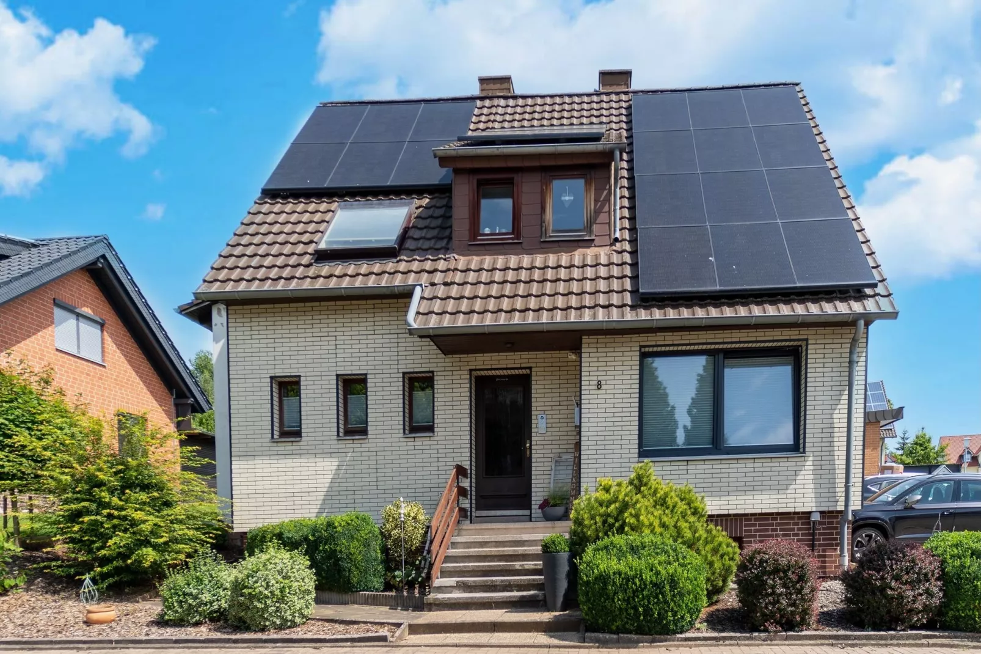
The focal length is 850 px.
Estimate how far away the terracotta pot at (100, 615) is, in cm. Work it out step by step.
Endpoints: (85, 614), (116, 614)
Actual size ≈ 37.3 cm
Size in the image = 116 − 85 = 31 px
Depth = focal length × actual size ÷ size in the image = 850 × 37.3 ÷ 31 = 1022.7 cm
